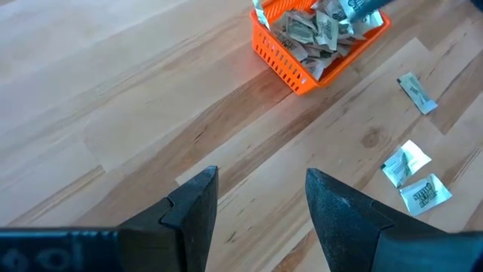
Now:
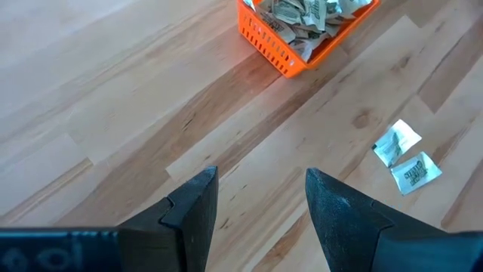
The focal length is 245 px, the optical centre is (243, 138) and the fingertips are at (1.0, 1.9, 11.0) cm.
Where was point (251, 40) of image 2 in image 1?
[264, 57]
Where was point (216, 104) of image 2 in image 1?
[227, 118]
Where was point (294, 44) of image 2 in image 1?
[306, 63]
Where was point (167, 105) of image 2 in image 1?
[180, 117]
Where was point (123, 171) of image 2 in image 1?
[134, 180]
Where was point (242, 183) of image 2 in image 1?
[250, 196]
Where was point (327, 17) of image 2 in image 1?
[339, 37]
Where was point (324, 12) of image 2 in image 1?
[336, 33]
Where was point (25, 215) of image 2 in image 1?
[37, 219]
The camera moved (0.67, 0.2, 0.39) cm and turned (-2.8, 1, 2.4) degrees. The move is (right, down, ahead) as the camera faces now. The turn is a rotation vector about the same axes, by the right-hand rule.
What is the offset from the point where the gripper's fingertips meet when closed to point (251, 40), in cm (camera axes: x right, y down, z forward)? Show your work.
Same point in image 1: (264, 57)
Lens distortion: small
With the camera's turn undone = (264, 57) rotated by (2.8, -1, -2.4) degrees = (256, 43)
Parallax in x = 256 - 251 = 5 px, too small to triangulate
Depth by eye ~ 29.7 cm
Right of the camera = (x - centre x) * depth / focal length = (251 - 243) * 29.7 / 245 = 1.0 cm
Down from the camera = (y - centre y) * depth / focal length = (40 - 138) * 29.7 / 245 = -11.9 cm
Offset = (right, down, depth) - fingertips = (1.0, -11.9, 29.7) - (1.0, 1.9, 11.0) = (0.0, -13.8, 18.7) cm
Would the fingertips close on that exact spot? no
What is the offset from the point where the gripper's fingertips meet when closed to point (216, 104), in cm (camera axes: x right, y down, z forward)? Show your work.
Same point in image 1: (227, 118)
Lens distortion: small
With the camera's turn undone = (227, 118) rotated by (2.8, -1, -2.4) degrees = (222, 107)
Parallax in x = 222 - 216 = 6 px, too small to triangulate
Depth by eye ~ 27.7 cm
Right of the camera = (x - centre x) * depth / focal length = (216 - 243) * 27.7 / 245 = -3.1 cm
Down from the camera = (y - centre y) * depth / focal length = (104 - 138) * 27.7 / 245 = -3.8 cm
Offset = (right, down, depth) - fingertips = (-3.1, -3.8, 27.7) - (1.0, 1.9, 11.0) = (-4.1, -5.7, 16.7) cm
Would the fingertips close on that exact spot? no
